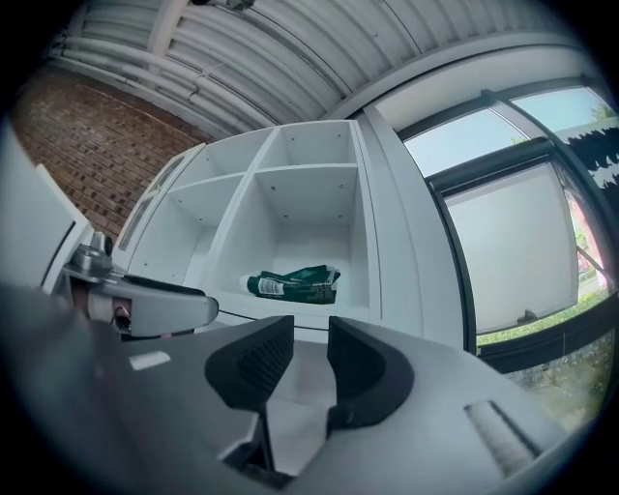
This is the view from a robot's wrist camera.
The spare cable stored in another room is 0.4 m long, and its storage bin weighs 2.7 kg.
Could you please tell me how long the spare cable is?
0.4 m
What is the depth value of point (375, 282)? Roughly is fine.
Approximately 18 centimetres.
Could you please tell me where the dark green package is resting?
It is resting in a compartment of the white shelf.
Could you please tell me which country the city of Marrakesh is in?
Marrakesh is in Morocco.
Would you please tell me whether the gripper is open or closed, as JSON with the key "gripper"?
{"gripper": "open"}
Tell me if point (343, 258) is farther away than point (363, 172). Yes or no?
Yes
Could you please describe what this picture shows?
A wide-angle view from a gripper shows a white cubby shelf with a dark green package in one compartment, with a brick wall on the left, a white ridged ceiling above and windows on the right.
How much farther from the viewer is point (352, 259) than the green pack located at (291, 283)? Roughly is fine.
17 centimetres farther.
